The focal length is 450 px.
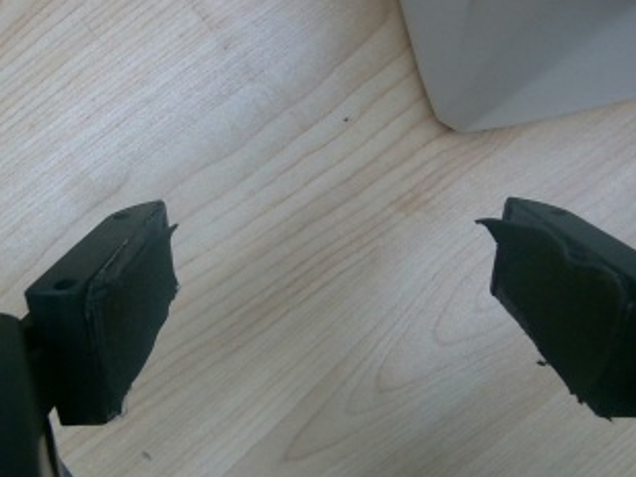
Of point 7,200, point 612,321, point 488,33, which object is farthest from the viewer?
point 7,200

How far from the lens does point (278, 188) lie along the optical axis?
19.1cm

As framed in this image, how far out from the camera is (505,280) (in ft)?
0.339

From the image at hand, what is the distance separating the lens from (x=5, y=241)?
183 millimetres

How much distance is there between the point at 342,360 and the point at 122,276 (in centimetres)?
12.7

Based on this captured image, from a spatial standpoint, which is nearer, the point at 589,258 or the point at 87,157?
the point at 589,258

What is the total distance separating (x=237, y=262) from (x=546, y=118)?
146 millimetres

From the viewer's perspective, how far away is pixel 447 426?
0.623ft

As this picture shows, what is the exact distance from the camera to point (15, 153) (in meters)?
0.185

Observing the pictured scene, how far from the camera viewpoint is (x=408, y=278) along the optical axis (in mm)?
192

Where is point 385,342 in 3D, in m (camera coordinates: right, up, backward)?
(0.029, -0.044, -0.190)

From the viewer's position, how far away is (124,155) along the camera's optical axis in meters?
0.188

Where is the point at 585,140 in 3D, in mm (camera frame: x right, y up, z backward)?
(118, 43, -199)

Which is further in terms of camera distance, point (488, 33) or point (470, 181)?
point (470, 181)

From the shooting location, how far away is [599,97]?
0.184 metres

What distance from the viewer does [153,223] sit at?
0.314 ft

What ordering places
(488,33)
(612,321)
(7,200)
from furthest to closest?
(7,200)
(488,33)
(612,321)

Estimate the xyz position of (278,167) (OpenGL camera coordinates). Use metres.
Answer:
(-0.017, 0.030, -0.191)

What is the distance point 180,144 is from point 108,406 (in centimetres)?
13.6

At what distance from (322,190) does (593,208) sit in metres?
0.119

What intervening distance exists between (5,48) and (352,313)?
0.189 metres

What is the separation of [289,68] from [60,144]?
10.4 cm
